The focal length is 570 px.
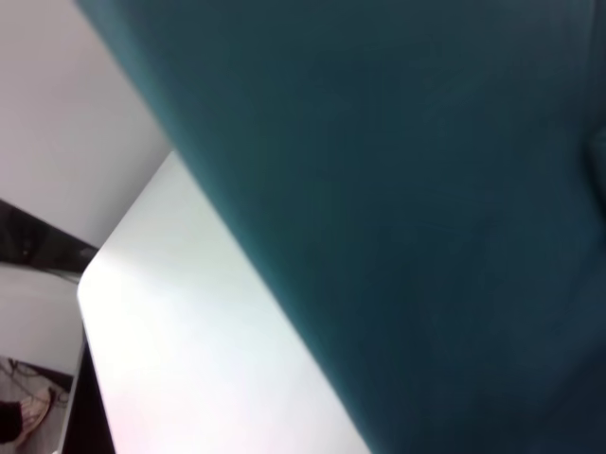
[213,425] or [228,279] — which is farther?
[228,279]

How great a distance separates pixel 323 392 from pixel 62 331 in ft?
4.65

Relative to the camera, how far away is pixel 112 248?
629mm

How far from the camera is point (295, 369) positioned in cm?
34.3

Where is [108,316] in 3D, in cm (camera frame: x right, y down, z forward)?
(-19.2, 8.4, 55.4)

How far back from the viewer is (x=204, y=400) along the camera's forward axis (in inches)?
15.35

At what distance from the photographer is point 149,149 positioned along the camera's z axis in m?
0.66

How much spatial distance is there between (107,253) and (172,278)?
16.4 centimetres

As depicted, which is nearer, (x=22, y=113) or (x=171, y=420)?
(x=171, y=420)

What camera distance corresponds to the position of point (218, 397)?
38.1cm

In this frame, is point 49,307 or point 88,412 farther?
point 49,307

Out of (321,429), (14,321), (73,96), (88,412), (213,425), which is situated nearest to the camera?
(321,429)

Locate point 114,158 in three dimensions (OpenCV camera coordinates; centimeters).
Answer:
(-21.8, -7.9, 64.8)

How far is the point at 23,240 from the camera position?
1449mm

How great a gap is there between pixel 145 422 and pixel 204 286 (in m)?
0.11

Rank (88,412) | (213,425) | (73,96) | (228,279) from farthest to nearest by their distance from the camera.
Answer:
(73,96) > (88,412) > (228,279) > (213,425)

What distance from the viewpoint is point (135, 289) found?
542mm

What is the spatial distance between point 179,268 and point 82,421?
165 millimetres

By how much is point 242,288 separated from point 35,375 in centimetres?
142.7

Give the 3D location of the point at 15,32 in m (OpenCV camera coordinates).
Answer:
(-0.284, -0.191, 0.562)

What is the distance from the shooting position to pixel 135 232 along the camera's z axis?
1.986 feet

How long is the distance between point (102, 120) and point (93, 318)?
21.3 centimetres

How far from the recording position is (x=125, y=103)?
0.63 metres
